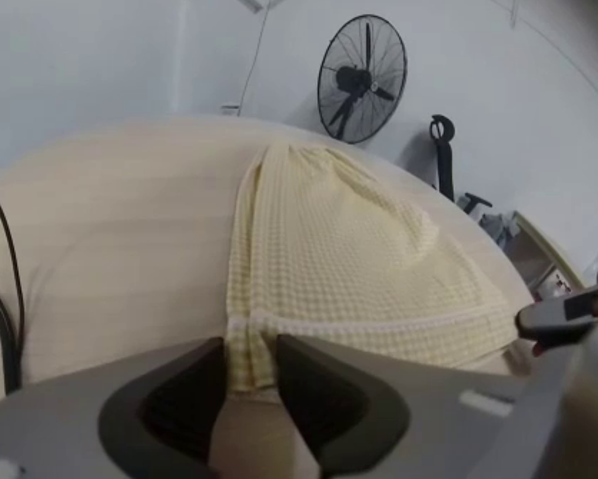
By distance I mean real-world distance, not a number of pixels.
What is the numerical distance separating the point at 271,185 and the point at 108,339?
23.1 cm

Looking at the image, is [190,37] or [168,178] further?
[190,37]

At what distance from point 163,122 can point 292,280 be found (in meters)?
0.548

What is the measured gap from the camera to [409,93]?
137.7cm

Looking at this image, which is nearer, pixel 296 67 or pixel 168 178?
pixel 168 178

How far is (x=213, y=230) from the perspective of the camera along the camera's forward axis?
182 mm

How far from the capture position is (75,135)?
264 mm

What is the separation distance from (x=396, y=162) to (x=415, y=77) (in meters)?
0.649

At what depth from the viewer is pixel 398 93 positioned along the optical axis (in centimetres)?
131.8

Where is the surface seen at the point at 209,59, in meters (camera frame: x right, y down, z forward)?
(-0.477, -1.101, 0.988)

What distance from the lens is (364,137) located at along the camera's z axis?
1.453 metres

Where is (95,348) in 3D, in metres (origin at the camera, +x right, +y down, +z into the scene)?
(-0.109, 0.064, 0.079)

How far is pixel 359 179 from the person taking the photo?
0.339 m

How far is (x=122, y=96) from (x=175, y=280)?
1.061m

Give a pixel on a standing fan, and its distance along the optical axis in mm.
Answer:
(362, 80), 1112 mm

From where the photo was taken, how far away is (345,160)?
1.224 ft

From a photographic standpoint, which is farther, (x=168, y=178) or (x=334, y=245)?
(x=168, y=178)

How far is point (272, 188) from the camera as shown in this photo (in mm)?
260
